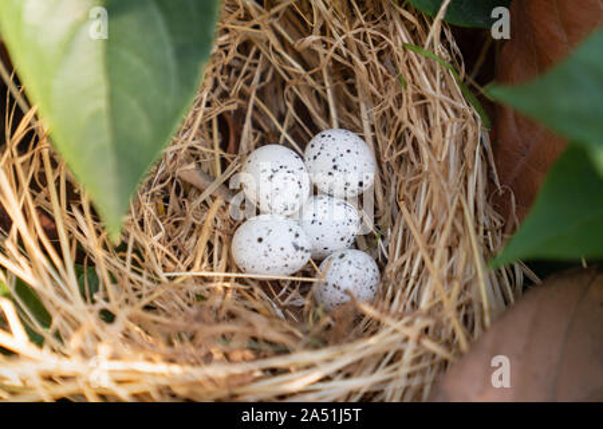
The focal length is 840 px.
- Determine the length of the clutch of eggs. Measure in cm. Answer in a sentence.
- The physical length of the clutch of eggs comes to roughly 3.8 cm.
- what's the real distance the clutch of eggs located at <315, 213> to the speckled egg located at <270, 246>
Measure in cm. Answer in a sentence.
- As the crow flies, the clutch of eggs located at <315, 213> to the speckled egg located at <270, 246> is 1.6 cm.
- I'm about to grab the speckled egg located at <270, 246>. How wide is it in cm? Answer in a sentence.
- To fit around the speckled egg located at <270, 246>, the fingers should spread 1.3 cm.
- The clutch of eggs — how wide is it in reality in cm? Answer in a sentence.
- In reality, the clutch of eggs is 2.7 cm wide.
